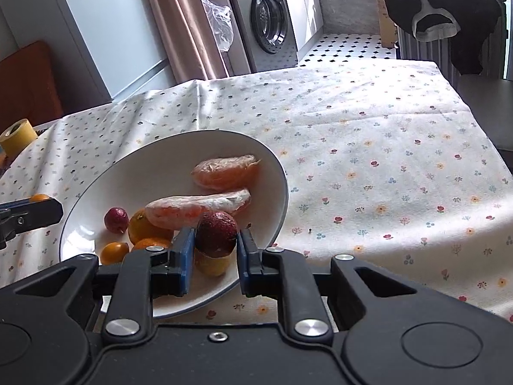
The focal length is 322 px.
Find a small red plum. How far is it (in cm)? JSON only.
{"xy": [116, 219], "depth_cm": 28.5}
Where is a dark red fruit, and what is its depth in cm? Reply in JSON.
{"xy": [216, 234], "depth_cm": 12.8}
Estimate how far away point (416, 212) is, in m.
0.217
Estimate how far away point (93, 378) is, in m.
0.041
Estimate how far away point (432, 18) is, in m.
0.807
